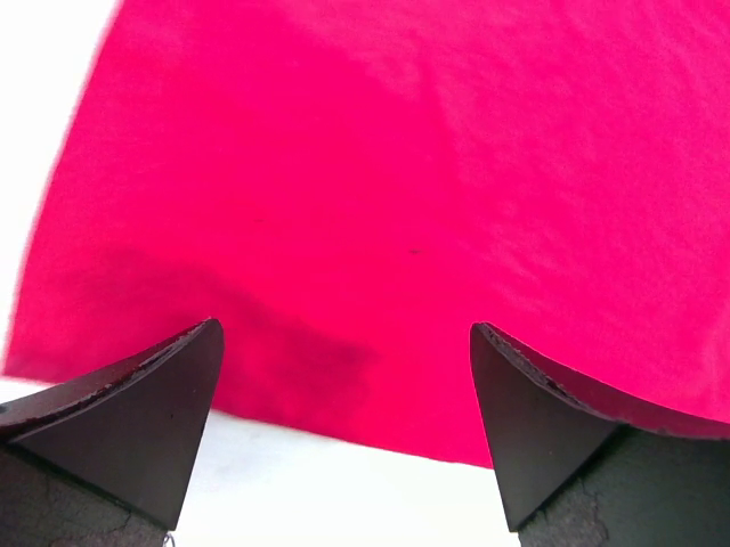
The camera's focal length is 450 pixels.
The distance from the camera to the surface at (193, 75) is one hundred seventy-two millimetres.
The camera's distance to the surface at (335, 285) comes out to two hundred three millimetres.
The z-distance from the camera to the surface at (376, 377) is two hundred sixteen millimetres.
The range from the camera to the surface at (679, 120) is two hundred ninety-seven millimetres.
